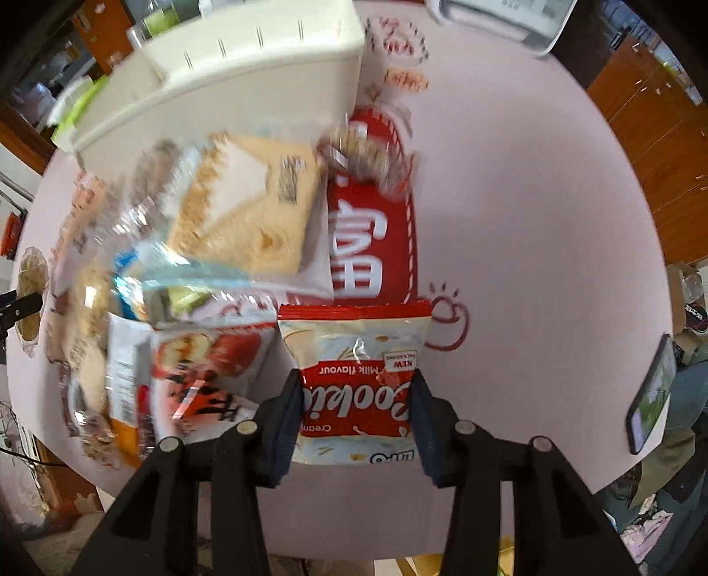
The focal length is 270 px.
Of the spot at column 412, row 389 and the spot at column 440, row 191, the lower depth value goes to the spot at column 412, row 389.
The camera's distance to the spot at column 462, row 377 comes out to 158 mm.
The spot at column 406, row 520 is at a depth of 139 mm.
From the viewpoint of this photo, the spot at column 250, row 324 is 150 mm away.
